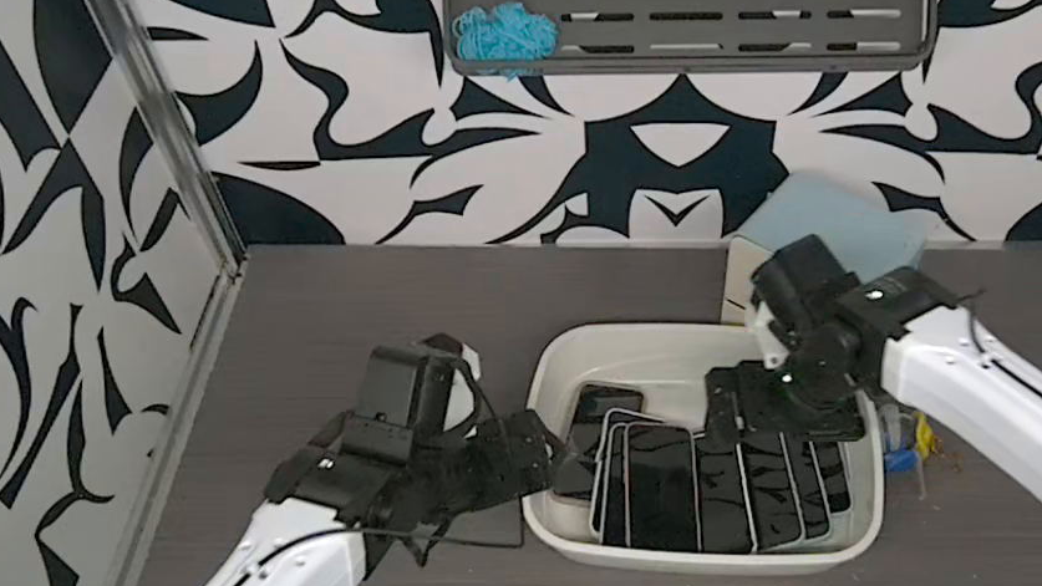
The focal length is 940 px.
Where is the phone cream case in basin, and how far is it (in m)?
(657, 518), 0.934 m
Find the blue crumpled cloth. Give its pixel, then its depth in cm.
(508, 39), 92.2 cm
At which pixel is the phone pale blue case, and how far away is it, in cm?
(782, 509), 95.2 cm
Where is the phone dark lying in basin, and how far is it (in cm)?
(575, 454), 100.9 cm
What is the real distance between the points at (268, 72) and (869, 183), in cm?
73.0
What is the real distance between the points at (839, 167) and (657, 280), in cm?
26.7
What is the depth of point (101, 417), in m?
0.996
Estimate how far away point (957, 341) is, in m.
0.607
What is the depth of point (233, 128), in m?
1.124
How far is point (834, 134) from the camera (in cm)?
114.2
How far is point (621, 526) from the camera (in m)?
0.924
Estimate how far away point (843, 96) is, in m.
1.098
